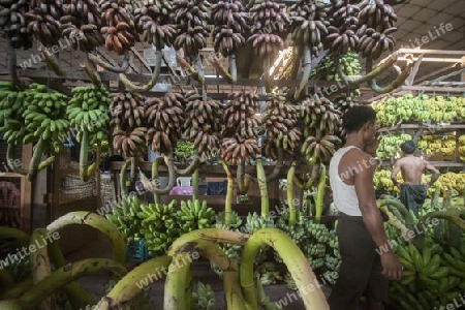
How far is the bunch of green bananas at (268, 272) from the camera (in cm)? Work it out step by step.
Endpoints: (258, 275), (283, 275)
Physical size ≈ 20.3 cm
Size in pixels = 283 − 258 = 25 px
Focal length ≈ 270 px
Depth = focal length × physical size ÷ size in pixels = 270 × 20.3 ÷ 25 = 219.2 cm
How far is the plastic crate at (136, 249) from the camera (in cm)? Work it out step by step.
Endpoints: (136, 238), (136, 262)
Physical size ≈ 20.6 cm
Size in pixels = 262 − 238 = 24 px
Depth = focal length × physical size ÷ size in pixels = 270 × 20.6 ÷ 24 = 231.8 cm
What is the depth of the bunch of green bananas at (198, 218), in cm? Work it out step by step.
Endpoints: (176, 215), (215, 215)
Physical size ≈ 31.9 cm
Size in pixels = 215 − 176 = 39 px
Depth = focal length × physical size ÷ size in pixels = 270 × 31.9 ÷ 39 = 220.8 cm
